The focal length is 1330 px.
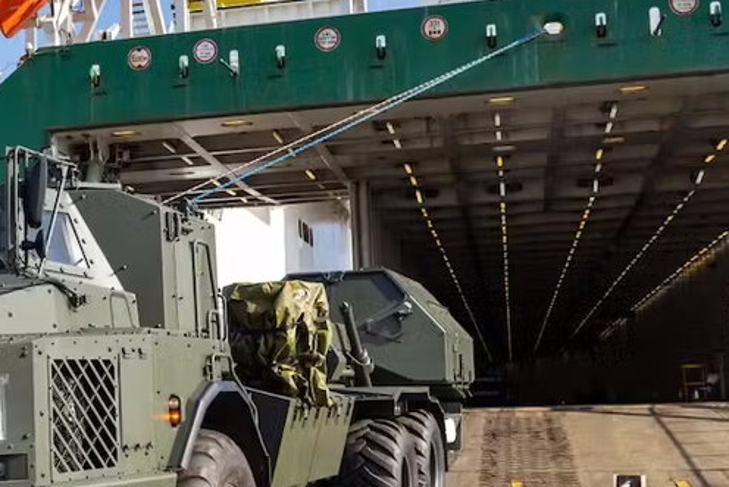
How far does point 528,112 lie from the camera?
76.7 feet

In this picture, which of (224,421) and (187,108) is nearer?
(224,421)

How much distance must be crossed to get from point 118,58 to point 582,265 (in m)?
30.0

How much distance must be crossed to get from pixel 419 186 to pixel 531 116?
7.04 m

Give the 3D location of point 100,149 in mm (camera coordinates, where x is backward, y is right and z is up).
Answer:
(-23781, -4801, 1711)

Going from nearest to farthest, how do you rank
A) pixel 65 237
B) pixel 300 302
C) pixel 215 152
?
1. pixel 65 237
2. pixel 300 302
3. pixel 215 152

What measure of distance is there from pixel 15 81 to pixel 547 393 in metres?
53.4

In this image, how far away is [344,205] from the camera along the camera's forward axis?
3447 cm

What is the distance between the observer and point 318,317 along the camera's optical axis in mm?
9273

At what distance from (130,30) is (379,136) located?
5.55 metres

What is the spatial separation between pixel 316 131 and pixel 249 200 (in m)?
9.36

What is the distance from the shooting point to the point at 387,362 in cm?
1175

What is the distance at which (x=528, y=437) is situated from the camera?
17248 mm

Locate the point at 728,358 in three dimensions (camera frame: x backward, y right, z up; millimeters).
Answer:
(-39509, 10403, -3280)

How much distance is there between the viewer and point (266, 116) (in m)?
21.6

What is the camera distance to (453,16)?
67.2ft

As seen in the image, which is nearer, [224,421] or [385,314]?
[224,421]

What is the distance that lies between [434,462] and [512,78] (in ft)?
32.1

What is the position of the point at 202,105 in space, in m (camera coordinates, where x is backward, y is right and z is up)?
(-21.03, -2.60, 2.21)

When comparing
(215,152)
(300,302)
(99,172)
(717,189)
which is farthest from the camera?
(717,189)

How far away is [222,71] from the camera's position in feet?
68.7

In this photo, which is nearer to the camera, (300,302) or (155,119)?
(300,302)

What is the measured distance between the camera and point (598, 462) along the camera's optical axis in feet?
48.8
